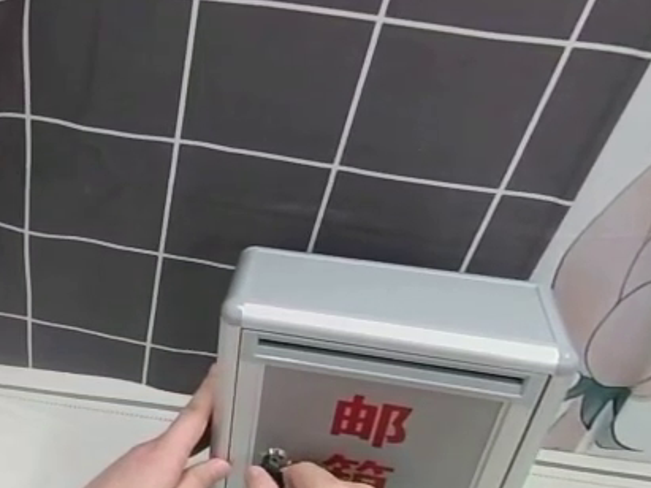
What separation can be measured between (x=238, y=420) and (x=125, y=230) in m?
0.217

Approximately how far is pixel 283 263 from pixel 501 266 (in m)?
0.213

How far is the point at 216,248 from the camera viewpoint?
646 millimetres

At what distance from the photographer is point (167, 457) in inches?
19.95

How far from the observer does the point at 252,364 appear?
1.640 feet

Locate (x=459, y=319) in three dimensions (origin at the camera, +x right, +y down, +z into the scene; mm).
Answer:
(79, 53, 496)

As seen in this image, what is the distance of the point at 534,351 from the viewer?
1.590 ft

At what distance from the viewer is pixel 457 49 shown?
550 mm

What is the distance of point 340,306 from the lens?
491 millimetres

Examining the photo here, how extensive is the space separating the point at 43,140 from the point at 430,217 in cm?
32.2

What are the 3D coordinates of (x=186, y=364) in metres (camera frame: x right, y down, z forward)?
(-0.141, 0.137, 0.745)

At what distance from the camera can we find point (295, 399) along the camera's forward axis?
0.515 meters

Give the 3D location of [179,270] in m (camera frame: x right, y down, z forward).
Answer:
(-0.132, 0.027, 0.668)

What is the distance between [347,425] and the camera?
0.523m

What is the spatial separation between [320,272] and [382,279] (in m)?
0.041

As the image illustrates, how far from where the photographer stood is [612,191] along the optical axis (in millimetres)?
642
